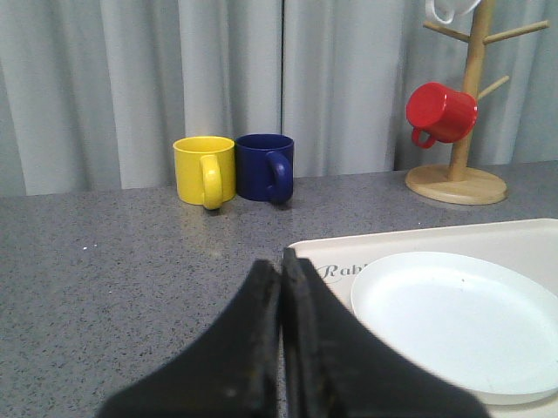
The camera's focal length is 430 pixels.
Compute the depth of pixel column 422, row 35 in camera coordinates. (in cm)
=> 68.7 cm.
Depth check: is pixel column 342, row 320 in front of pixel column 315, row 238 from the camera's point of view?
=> Yes.
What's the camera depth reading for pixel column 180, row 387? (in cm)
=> 6.1 cm.
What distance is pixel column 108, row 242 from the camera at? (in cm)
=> 51.8 cm.
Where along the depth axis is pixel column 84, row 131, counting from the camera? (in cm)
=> 67.0 cm.
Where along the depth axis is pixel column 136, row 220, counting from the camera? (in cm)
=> 57.3 cm.
